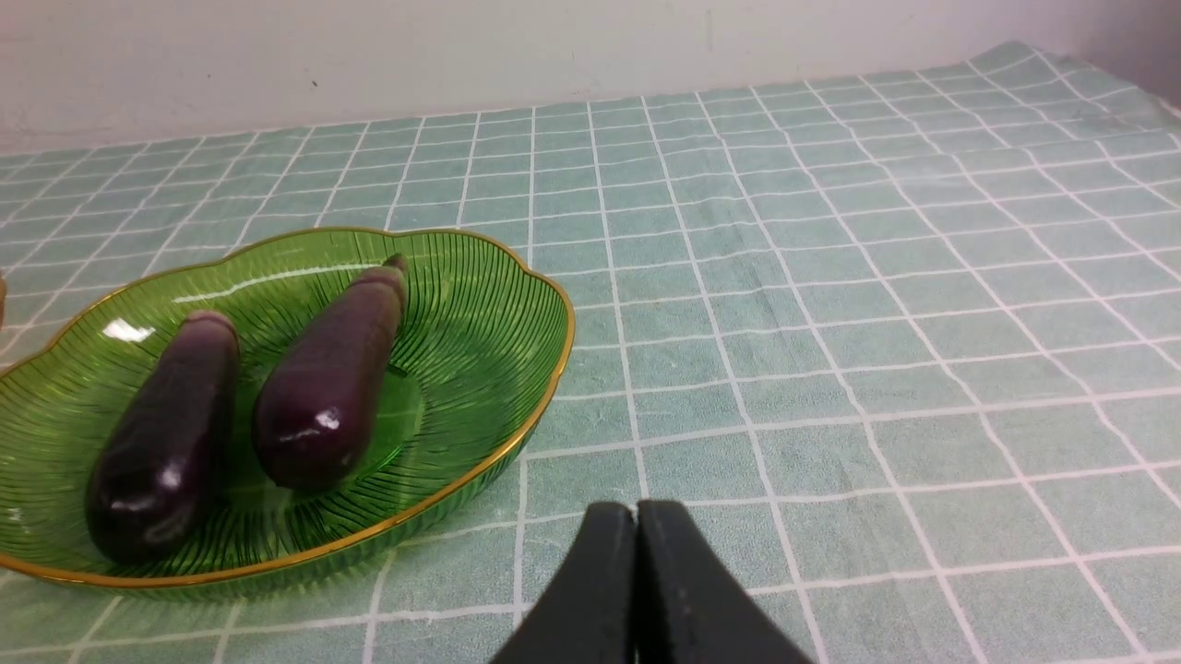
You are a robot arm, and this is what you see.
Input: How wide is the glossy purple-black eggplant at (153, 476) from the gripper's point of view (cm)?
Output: That'd be about 4.5 cm.
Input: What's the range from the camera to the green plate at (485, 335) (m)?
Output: Its depth is about 0.422 m.
